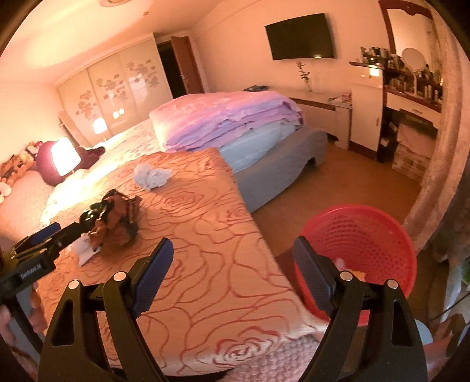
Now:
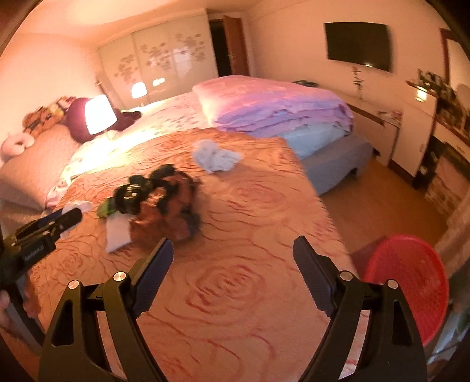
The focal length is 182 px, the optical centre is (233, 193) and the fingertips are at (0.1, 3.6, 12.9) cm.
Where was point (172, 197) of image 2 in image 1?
[110, 211]
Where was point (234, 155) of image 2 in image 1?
[165, 172]
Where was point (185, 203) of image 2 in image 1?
[122, 214]
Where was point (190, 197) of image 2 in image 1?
[127, 210]
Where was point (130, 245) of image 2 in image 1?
[94, 256]
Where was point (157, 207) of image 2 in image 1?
[101, 220]
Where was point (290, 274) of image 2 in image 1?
[203, 256]
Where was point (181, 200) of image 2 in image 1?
[117, 212]
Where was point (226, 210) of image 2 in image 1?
[159, 216]
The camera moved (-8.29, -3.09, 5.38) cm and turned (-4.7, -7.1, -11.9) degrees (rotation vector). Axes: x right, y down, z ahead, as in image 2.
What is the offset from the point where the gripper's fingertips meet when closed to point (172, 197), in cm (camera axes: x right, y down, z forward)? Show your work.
Same point in image 1: (110, 211)
Lens distortion: too large to triangulate
Depth by eye ≈ 18.0 cm
Right of the camera ≈ -6.3 cm
Down from the camera ≈ 0.4 cm
Offset = (right, down, depth) - fingertips = (-6.3, 0.4, 18.0) - (0.1, 3.6, 12.9) = (-6.4, -3.2, 5.1) cm
If I closed now, would that point be between the fingertips? no
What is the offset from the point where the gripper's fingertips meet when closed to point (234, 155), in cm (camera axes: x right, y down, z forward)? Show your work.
Same point in image 1: (165, 172)
Lens distortion: too large to triangulate
Depth by eye ≈ 30.4 cm
Right of the camera ≈ 0.2 cm
Down from the camera ≈ -6.5 cm
Offset = (right, down, depth) - fingertips = (0.2, -6.5, 30.4) - (0.1, 3.6, 12.9) = (0.1, -10.1, 17.5) cm
If I closed now, would that point be between the fingertips? no
